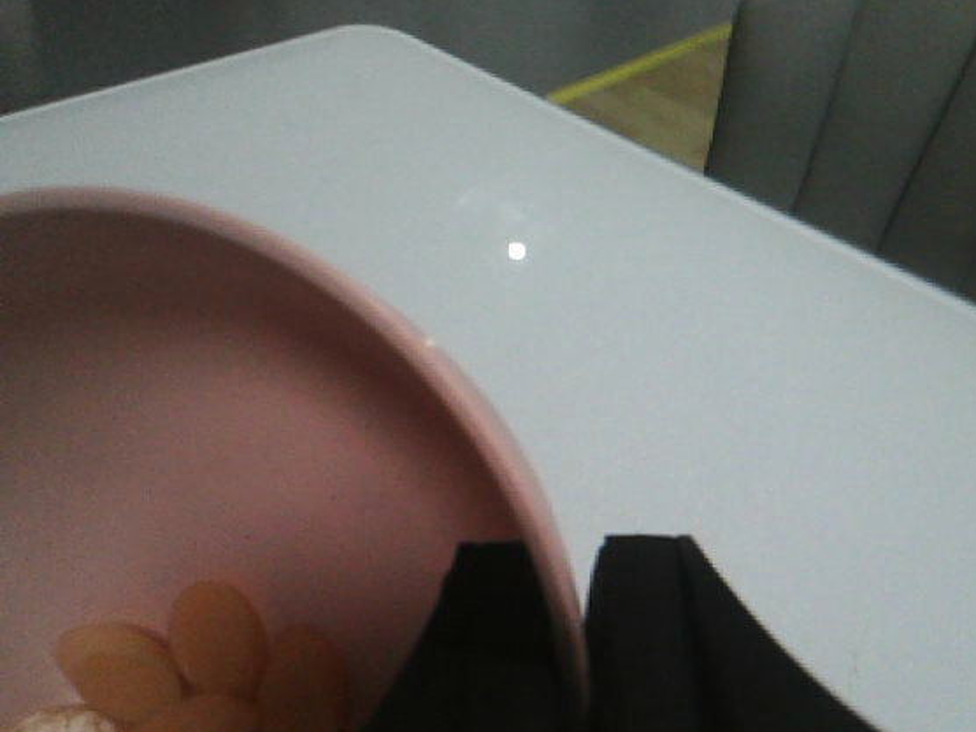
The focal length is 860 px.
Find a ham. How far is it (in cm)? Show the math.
Position in the image: (178, 688)
Endpoints: (101, 626), (143, 718)
Size in the image = sqrt((143 - 101)**2 + (718 - 626)**2) = 101 px
True size ~ 1.8 cm
Depth = focal length * true size / size in the image = 860 * 1.8 / 101 = 15.3 cm
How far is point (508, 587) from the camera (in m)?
0.11
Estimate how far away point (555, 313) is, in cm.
51.1
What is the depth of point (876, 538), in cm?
41.0
